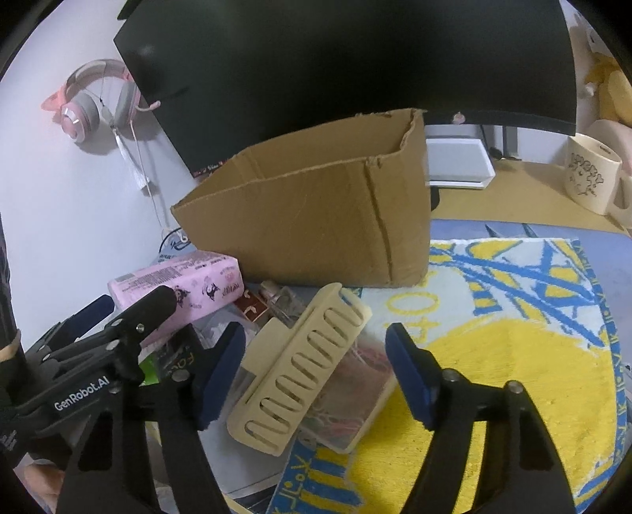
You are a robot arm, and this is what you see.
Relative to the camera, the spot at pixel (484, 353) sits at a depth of 4.9 inches.
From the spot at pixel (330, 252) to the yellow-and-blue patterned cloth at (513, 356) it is 6.0 inches.
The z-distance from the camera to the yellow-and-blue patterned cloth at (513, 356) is 4.4 inches.
